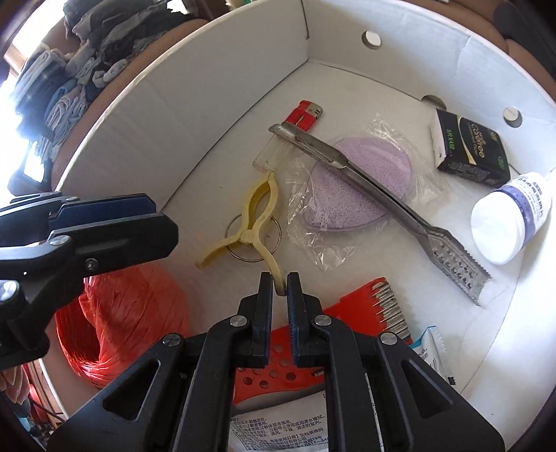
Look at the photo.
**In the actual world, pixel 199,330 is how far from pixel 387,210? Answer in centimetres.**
I'd say 15.8 centimetres.

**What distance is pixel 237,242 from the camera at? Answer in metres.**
0.147 metres, roughly.

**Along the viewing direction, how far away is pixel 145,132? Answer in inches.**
It's about 4.7 inches away.

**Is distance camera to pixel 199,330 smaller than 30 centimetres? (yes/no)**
yes

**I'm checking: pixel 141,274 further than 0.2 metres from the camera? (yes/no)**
no

